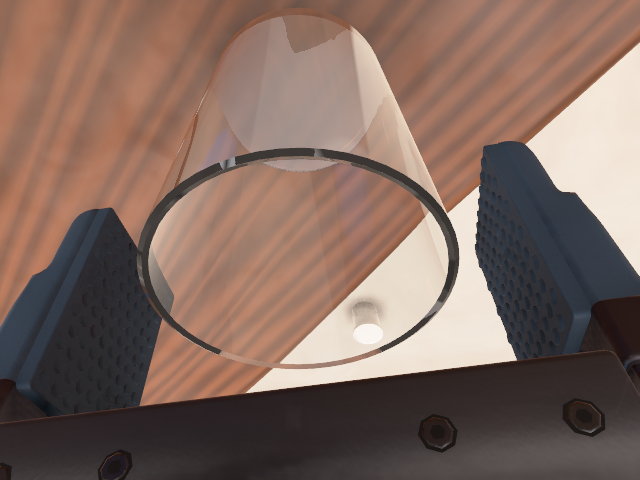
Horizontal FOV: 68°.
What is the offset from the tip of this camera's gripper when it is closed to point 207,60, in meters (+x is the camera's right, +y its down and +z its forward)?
(-0.038, -0.065, 0.045)

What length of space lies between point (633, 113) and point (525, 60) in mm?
1132

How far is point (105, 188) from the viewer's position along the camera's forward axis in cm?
21.5

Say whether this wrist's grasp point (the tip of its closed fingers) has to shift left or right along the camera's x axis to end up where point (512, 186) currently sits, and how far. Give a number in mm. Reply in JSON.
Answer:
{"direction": "right", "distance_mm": 46}

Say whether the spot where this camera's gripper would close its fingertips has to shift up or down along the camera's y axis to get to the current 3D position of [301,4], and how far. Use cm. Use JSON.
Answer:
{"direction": "up", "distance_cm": 8.0}

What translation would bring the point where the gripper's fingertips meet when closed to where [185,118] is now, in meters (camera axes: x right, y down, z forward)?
(-0.051, -0.047, 0.061)

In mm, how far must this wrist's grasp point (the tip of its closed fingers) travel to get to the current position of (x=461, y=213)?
1209

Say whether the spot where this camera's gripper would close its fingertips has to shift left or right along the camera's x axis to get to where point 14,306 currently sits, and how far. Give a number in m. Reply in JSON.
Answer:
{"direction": "left", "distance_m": 0.061}

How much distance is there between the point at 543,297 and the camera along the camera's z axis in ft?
0.291

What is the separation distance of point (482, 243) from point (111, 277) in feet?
0.316

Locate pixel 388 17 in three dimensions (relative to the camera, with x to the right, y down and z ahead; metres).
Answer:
(0.024, -0.080, 0.168)

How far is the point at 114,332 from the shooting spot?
0.114m

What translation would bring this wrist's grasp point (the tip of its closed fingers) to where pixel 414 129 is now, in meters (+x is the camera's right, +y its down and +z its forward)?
(0.044, -0.044, 0.068)

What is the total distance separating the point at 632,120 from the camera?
3.597 ft

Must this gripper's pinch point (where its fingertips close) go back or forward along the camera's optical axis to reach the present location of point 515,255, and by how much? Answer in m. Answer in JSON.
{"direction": "back", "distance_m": 0.030}

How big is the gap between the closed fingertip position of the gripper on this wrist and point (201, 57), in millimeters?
88

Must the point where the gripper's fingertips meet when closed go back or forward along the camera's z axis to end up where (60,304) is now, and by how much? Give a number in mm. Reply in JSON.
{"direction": "back", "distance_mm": 32}

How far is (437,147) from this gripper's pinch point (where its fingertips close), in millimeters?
100

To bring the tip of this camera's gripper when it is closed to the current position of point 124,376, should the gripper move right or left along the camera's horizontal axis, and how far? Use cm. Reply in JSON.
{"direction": "left", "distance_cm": 4.4}

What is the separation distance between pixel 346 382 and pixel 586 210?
2.37 inches
